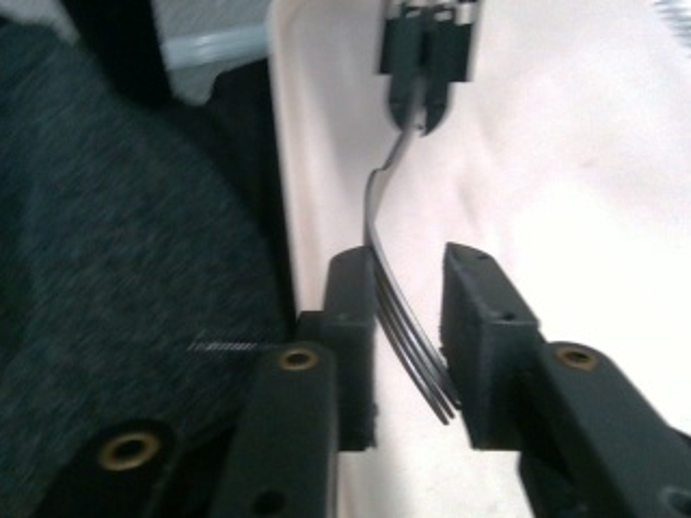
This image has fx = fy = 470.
The estimated depth of point (469, 275) from the camera is 9.1 cm.
Point (314, 186) sits 21.4 cm from the camera.
The camera's distance to point (592, 208) comes out to 19.5 cm.
